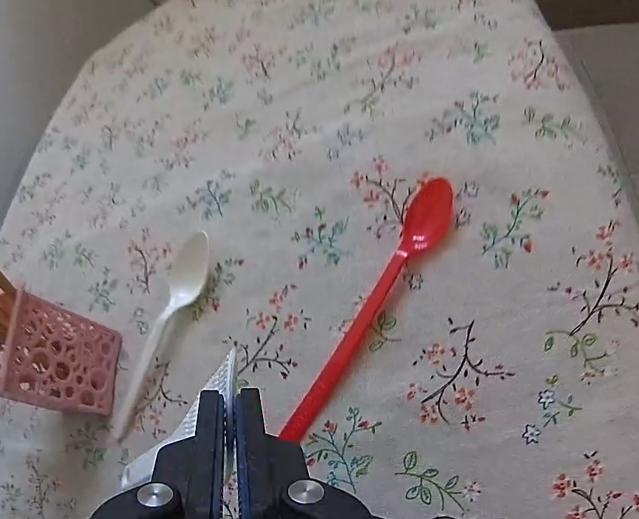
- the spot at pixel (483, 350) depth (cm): 22.3
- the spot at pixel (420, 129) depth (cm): 29.2
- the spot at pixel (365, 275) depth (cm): 26.9
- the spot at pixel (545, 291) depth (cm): 22.0
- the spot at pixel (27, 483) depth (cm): 30.6
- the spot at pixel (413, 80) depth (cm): 31.5
